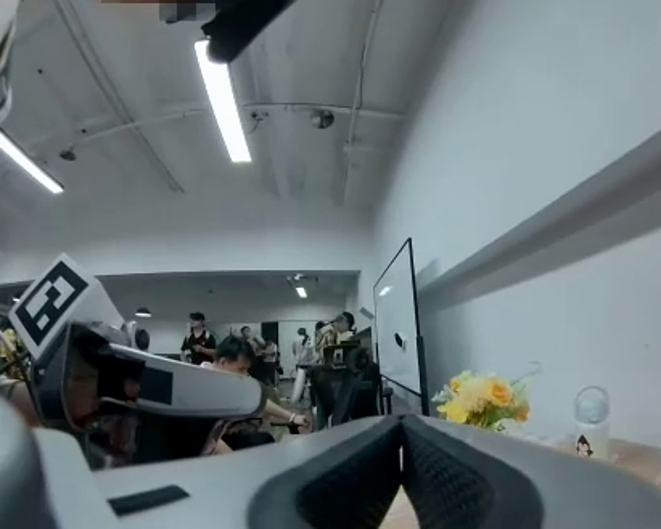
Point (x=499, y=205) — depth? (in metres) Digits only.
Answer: 0.755
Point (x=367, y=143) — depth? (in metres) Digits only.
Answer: 2.493
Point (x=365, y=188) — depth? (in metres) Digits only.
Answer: 3.350
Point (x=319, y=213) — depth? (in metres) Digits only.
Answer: 3.810
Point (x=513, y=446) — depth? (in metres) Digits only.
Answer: 0.051
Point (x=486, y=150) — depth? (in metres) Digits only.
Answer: 0.830
